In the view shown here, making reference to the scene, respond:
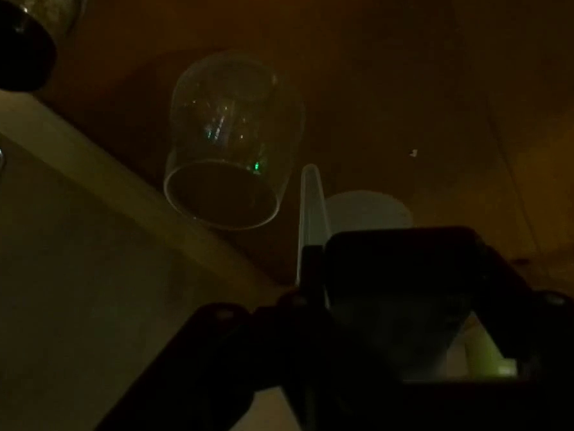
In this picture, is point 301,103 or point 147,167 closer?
point 301,103

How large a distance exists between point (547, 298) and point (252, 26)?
0.841 ft

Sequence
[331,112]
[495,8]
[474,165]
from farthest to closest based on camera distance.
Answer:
[474,165]
[331,112]
[495,8]

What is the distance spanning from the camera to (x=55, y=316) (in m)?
0.363

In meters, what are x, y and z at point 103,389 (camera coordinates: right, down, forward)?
(-0.144, 0.137, 0.383)

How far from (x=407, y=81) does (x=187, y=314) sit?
1.011 ft

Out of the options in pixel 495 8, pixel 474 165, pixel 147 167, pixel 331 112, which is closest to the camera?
pixel 495 8

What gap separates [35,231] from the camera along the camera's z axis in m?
0.365

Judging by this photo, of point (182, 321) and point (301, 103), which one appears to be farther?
point (182, 321)

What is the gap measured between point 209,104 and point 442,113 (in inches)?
6.86

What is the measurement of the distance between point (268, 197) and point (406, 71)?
133 mm

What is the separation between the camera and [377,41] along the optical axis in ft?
1.018

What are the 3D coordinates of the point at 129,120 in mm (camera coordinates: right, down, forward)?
(-128, -78, 394)

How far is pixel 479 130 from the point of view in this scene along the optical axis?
366 mm

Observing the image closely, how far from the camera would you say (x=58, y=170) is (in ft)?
1.292

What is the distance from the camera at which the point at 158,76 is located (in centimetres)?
35.3

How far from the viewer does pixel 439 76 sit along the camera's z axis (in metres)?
0.328

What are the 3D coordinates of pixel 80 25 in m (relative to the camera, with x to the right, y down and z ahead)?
(-0.137, -0.127, 0.323)

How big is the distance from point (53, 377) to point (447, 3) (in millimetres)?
369

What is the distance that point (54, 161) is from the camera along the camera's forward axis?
0.393 m

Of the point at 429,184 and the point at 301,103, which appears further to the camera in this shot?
the point at 429,184

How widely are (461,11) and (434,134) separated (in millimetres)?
106

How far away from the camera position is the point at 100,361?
0.386m
